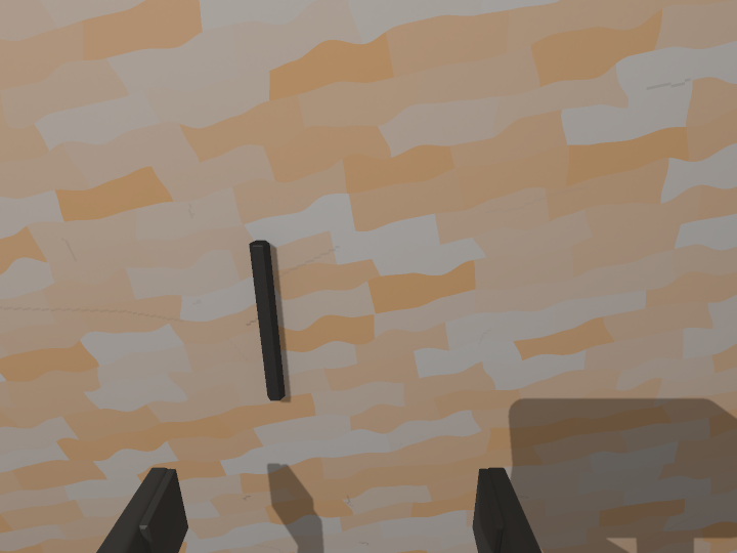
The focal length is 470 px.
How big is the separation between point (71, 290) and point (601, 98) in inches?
5.65

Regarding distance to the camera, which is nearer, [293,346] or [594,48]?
[594,48]

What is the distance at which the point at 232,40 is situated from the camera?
4.11 inches

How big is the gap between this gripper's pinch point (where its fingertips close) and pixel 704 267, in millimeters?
115

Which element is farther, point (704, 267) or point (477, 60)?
point (704, 267)

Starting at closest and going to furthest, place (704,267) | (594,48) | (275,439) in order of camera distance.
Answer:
(594,48), (704,267), (275,439)

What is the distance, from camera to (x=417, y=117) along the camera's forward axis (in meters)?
0.11

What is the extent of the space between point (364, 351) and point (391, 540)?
3.11 inches

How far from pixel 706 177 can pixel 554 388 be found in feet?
0.23

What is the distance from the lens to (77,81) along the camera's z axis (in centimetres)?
10.8

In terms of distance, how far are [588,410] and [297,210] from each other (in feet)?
0.35

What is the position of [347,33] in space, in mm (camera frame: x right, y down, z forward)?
(-5, -54, 104)

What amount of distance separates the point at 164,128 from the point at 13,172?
40mm

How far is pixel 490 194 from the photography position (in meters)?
0.12

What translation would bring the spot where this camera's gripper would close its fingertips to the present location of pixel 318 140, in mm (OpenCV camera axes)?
(-3, -84, 2)

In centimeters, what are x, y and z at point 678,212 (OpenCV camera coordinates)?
(7.9, -1.6, 12.1)

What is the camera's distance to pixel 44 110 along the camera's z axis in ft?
0.36

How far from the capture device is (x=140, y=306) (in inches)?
5.14

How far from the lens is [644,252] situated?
0.411 ft

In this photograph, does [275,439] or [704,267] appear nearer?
[704,267]

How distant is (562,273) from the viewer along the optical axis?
128 millimetres

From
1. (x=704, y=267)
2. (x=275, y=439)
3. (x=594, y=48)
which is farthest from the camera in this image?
(x=275, y=439)

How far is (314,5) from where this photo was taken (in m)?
0.10

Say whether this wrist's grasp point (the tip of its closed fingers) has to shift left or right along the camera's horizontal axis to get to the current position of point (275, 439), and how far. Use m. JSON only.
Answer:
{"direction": "left", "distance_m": 0.020}

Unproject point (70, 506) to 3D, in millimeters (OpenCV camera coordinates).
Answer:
(-101, 78, 160)

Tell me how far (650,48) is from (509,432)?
0.11m
